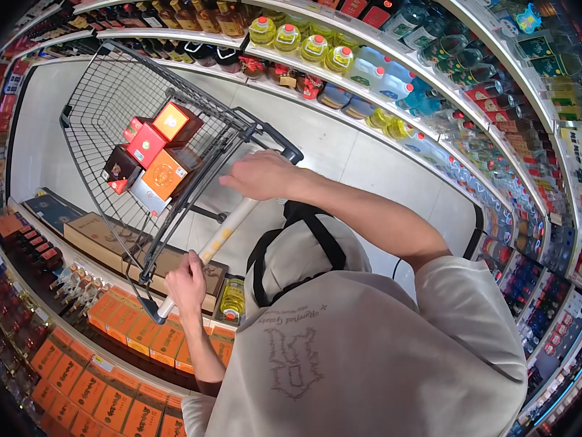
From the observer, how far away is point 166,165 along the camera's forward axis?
56.7cm

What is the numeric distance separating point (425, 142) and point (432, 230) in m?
0.977

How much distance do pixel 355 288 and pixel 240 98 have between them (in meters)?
1.243

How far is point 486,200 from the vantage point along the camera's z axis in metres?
1.203

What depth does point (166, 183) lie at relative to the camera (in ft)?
1.909

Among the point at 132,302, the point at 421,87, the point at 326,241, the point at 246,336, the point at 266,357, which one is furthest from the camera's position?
the point at 132,302

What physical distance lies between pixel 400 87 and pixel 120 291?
62.37 inches

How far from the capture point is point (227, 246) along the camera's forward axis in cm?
149.3

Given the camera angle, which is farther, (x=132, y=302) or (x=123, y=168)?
(x=132, y=302)

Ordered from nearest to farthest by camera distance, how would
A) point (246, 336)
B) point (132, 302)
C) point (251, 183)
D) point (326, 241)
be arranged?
point (246, 336), point (251, 183), point (326, 241), point (132, 302)

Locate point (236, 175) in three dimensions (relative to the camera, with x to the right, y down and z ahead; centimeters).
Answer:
(-8.6, -6.7, 34.0)

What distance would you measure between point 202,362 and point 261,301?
0.192 metres

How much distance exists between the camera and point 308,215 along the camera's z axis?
582 millimetres

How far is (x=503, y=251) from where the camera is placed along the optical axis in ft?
3.820

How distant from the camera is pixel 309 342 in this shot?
25.8cm

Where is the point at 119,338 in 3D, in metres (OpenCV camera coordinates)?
(-0.742, 0.512, 0.644)

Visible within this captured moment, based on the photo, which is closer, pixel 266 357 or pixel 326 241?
pixel 266 357

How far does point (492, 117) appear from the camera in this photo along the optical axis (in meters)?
0.507

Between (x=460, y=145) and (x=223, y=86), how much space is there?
1347 millimetres

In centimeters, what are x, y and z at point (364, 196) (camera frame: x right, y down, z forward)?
(10.3, -3.1, 30.2)

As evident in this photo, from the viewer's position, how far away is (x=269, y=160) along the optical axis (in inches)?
12.85

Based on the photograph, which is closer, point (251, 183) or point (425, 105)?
point (251, 183)

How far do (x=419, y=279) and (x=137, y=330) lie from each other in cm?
106.8
